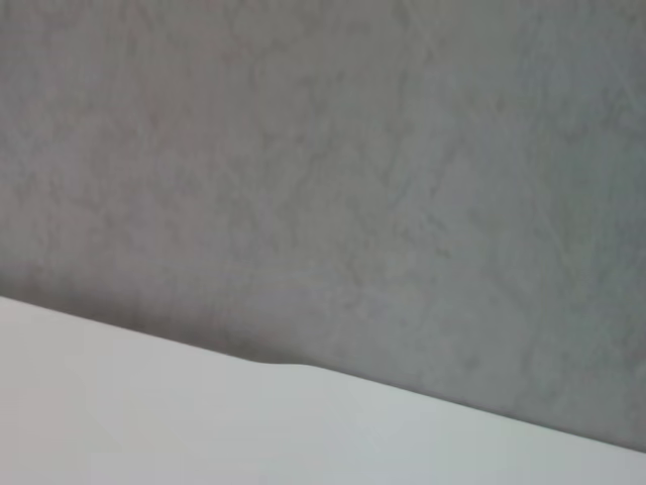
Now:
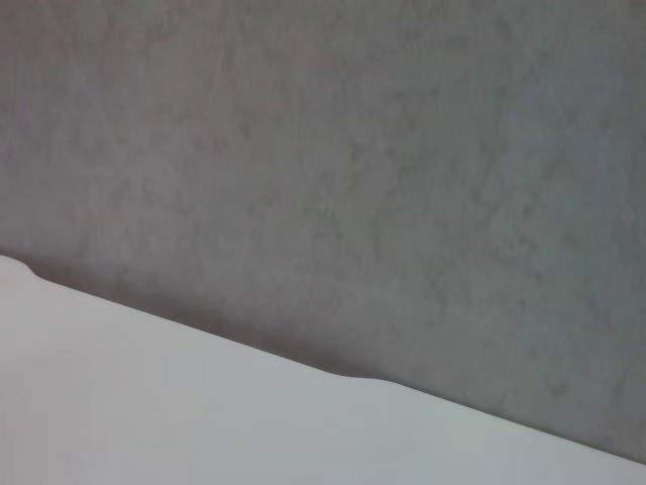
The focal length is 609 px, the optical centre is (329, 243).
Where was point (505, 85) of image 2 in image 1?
[406, 71]
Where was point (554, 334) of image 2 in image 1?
[463, 311]
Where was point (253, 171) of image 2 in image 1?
[164, 162]
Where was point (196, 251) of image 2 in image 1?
[109, 246]
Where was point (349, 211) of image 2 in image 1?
[263, 200]
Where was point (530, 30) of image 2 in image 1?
[427, 17]
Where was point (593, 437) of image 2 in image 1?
[503, 406]
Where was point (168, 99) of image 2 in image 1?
[71, 91]
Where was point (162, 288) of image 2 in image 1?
[75, 286]
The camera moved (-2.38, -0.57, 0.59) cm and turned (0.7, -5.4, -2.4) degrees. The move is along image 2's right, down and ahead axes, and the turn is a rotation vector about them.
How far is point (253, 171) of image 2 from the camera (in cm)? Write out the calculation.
In image 1: (164, 162)
Lens distortion: small
Corrected for the turn = (164, 162) rotated by (-0.7, 5.4, 2.4) degrees = (228, 166)
Shift in x = 228 − 253 = -25 px
Pixels from centre = 228 − 329 = -101 px
Depth = (focal length × move right − pixels from centre × move ahead) ÷ shift = (609 × (-2.38) − (-101) × 0.59) ÷ (-25) = (-1449.42 − (-59.59)) ÷ (-25) = -1389.83 ÷ (-25) = 55.6 cm
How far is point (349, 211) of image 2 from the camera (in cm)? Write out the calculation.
In image 1: (263, 200)
Lens distortion: small
Corrected for the turn = (263, 200) rotated by (-0.7, 5.4, 2.4) degrees = (322, 206)
Shift in x = 322 − 349 = -27 px
Pixels from centre = 322 − 329 = -7 px
Depth = (focal length × move right − pixels from centre × move ahead) ÷ shift = (609 × (-2.38) − (-7) × 0.59) ÷ (-27) = (-1449.42 − (-4.13)) ÷ (-27) = -1445.29 ÷ (-27) = 53.5 cm
